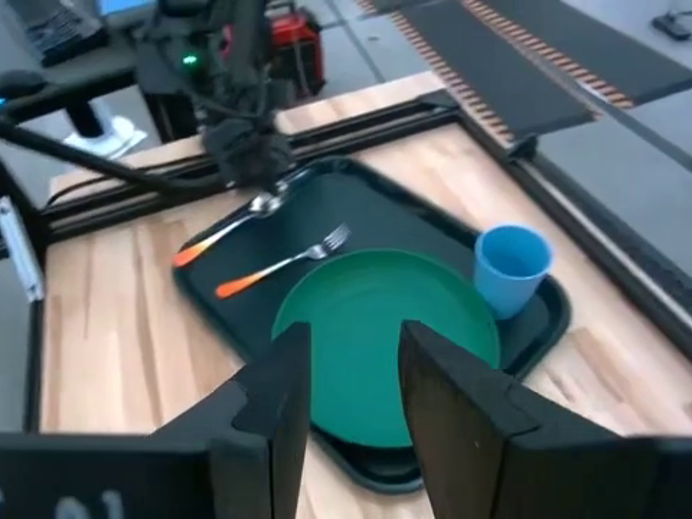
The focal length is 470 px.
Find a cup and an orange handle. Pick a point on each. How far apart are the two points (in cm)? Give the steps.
Cup: at (512, 247), depth ~ 56.0 cm
Orange handle: at (234, 287), depth ~ 65.2 cm
Difference across the image ~ 35.4 cm
Depth difference = 65.2 - 56.0 = 9.2 cm
Distance = sqrt(difference across the image**2 + depth difference**2) = sqrt(35.4**2 + 9.2**2) = 36.6 cm
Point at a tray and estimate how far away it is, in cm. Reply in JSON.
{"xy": [342, 193], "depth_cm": 76.0}
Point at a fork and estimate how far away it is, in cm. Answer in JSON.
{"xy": [323, 250], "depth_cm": 68.1}
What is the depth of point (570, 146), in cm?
207.7
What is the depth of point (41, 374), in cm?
59.3
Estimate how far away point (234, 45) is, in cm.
55.9
